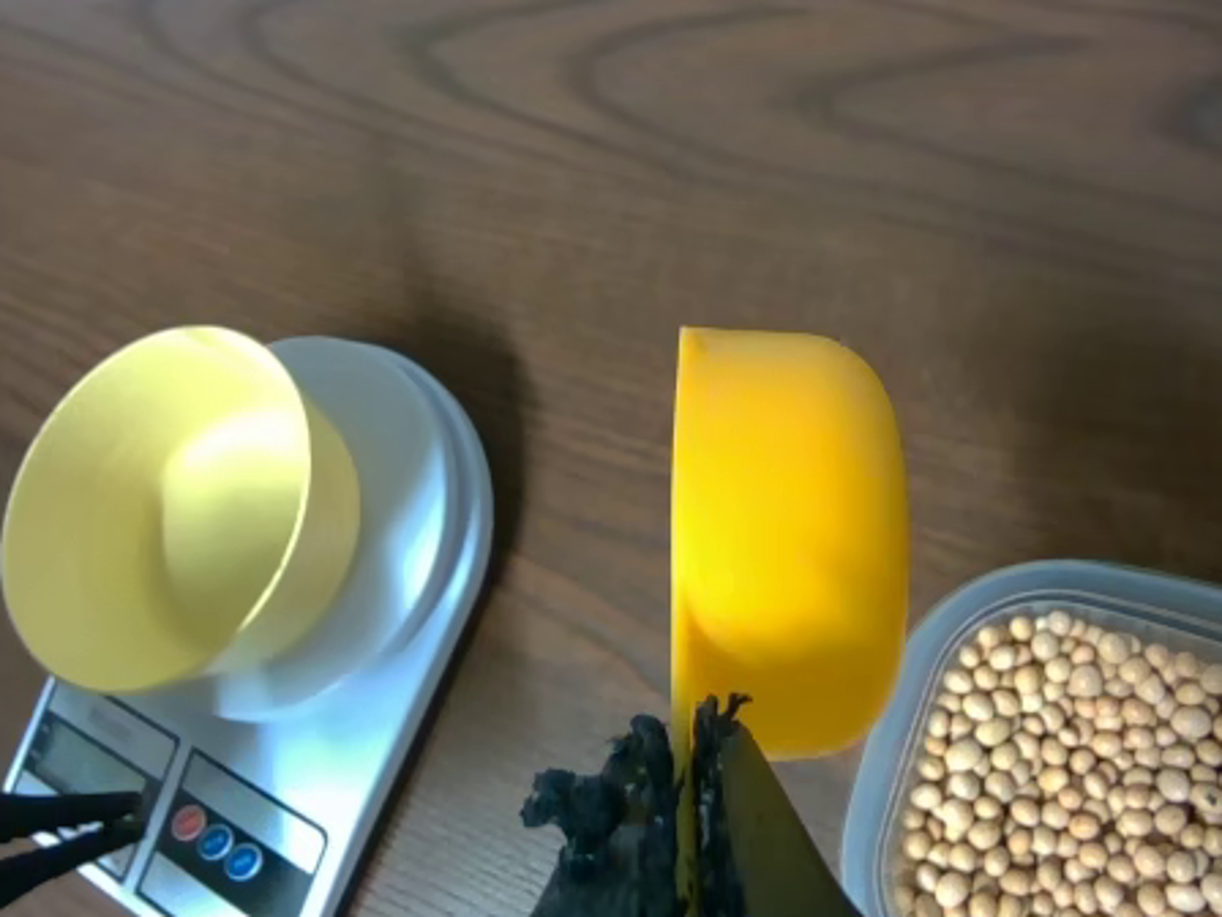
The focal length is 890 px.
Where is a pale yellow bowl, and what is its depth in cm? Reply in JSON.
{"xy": [162, 506], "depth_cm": 32.7}
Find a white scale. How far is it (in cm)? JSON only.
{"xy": [407, 517], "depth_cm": 30.0}
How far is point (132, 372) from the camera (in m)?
0.306
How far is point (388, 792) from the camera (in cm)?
30.2
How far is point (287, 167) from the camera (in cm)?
42.0
